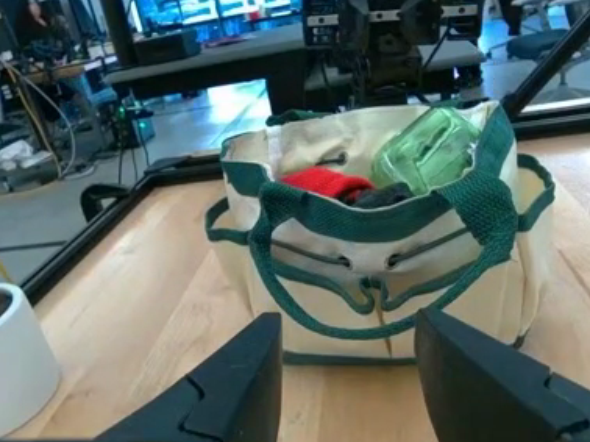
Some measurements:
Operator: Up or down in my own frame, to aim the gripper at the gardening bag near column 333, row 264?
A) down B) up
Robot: A)
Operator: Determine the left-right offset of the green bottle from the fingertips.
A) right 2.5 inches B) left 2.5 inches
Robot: A)
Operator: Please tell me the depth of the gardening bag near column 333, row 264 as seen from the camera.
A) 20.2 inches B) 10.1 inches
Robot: B)
